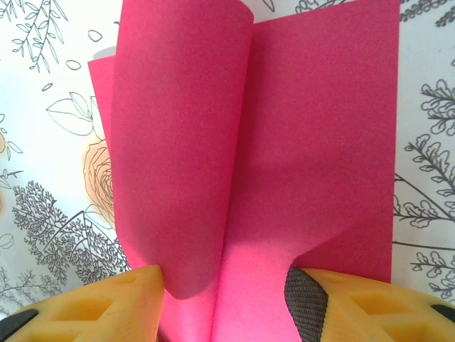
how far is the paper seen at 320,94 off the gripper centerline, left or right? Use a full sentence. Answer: Laterally, the paper seen at 320,94 lies away from the gripper tips by 22 mm right.
